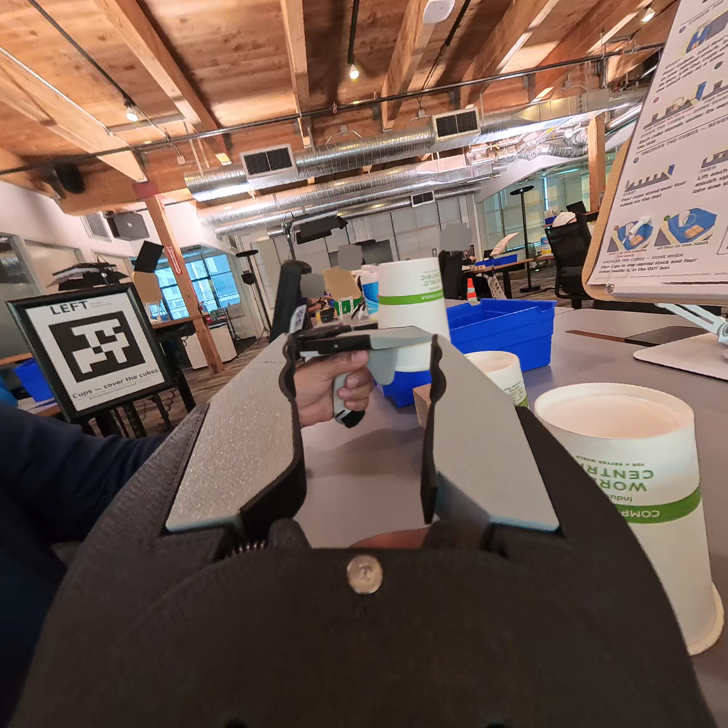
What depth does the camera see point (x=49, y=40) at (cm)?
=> 255.4 cm, roughly.
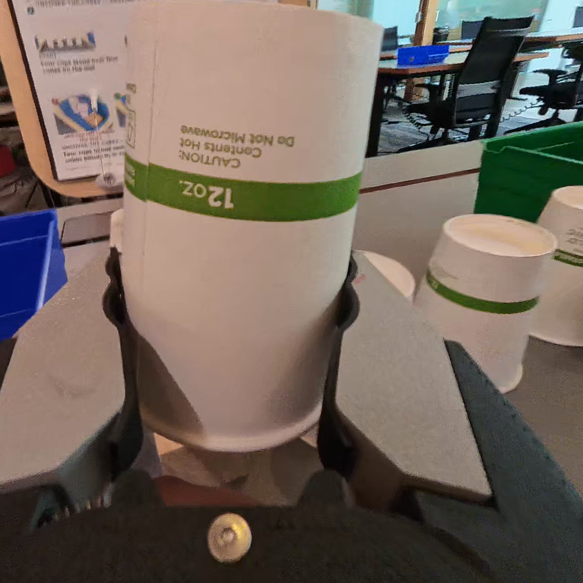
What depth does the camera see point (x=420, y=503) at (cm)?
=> 6.3 cm, roughly.
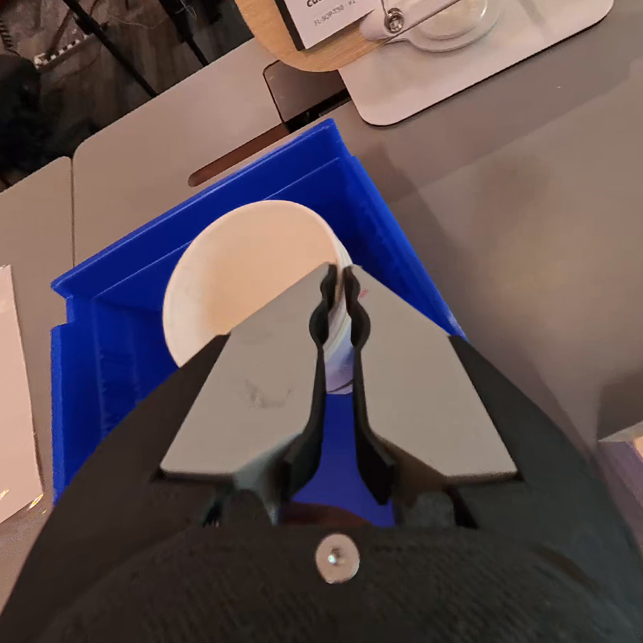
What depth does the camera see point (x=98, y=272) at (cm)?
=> 25.4 cm, roughly.
